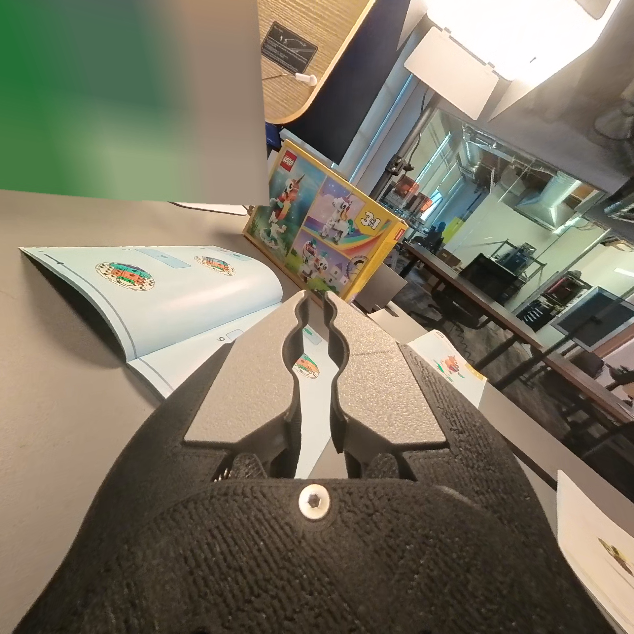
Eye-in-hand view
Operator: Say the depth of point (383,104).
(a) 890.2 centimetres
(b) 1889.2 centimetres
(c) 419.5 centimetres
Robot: c
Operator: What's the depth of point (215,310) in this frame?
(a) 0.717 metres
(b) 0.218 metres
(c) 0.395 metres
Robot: b
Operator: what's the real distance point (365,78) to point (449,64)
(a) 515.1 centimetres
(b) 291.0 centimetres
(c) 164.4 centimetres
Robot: c
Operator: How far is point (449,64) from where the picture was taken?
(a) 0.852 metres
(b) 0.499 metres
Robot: b
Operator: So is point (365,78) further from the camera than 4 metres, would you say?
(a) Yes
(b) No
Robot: b
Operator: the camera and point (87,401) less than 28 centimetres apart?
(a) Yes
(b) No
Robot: a
